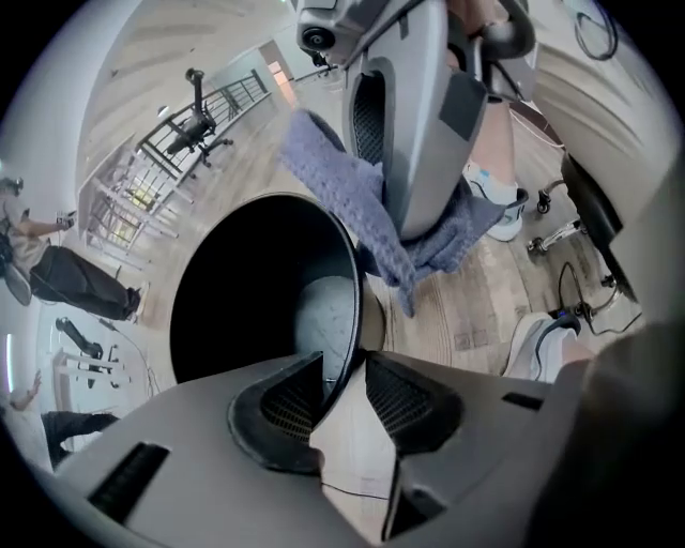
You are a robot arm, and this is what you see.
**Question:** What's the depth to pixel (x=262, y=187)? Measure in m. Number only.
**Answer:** 0.632

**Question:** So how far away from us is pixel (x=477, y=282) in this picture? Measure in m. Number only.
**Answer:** 0.267

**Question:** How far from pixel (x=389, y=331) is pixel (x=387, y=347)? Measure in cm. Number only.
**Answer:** 3.0

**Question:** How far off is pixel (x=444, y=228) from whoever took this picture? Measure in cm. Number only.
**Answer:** 8.9

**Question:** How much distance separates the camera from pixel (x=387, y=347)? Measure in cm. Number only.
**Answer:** 27.8

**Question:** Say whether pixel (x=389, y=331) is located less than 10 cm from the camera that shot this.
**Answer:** No.

